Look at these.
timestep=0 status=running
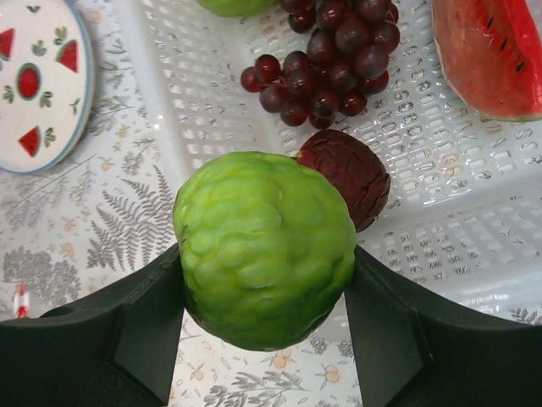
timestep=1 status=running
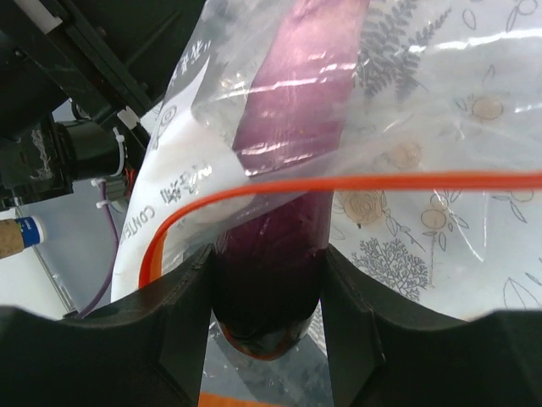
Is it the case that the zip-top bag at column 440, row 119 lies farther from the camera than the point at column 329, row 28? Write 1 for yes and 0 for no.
1

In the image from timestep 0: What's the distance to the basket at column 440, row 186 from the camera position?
About 9.6 inches

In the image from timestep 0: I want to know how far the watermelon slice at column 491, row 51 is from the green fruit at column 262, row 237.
About 7.0 inches

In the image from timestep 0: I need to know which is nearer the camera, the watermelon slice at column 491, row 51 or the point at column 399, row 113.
The watermelon slice at column 491, row 51

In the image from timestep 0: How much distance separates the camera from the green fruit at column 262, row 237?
About 4.0 inches

